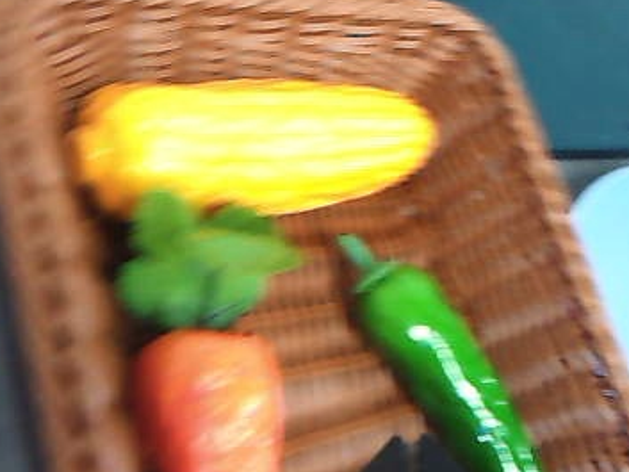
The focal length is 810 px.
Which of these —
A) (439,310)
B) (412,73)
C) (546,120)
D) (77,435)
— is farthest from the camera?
(546,120)

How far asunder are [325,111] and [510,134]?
0.270ft

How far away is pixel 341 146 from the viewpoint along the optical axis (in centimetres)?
28.5

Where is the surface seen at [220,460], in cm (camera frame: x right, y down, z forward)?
(-2.6, 6.4, 23.3)

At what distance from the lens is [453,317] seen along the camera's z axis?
287 millimetres

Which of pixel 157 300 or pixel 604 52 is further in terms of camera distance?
pixel 604 52

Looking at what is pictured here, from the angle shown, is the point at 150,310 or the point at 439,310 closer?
the point at 150,310

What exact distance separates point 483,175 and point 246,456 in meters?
0.154

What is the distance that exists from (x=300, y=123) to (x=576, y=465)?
0.161 meters

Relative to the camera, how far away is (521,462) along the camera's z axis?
0.920ft

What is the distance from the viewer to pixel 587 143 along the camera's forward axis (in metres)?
0.421

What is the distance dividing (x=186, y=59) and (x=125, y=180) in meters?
0.064

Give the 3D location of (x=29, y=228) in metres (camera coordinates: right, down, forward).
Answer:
(-0.072, -0.002, 0.220)

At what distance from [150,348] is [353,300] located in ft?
0.269

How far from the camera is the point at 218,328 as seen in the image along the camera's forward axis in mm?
252

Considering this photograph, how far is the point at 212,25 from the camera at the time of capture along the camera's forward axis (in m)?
0.286

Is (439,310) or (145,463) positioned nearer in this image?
(145,463)

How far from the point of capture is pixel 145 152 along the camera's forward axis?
0.251 meters

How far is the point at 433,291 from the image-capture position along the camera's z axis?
28.9 cm

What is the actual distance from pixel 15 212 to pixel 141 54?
89 mm

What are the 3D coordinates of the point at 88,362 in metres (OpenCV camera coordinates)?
(-0.056, 0.032, 0.210)

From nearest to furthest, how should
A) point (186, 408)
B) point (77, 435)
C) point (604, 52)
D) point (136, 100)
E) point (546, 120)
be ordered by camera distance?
point (77, 435) → point (186, 408) → point (136, 100) → point (546, 120) → point (604, 52)

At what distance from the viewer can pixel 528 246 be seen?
0.311 m
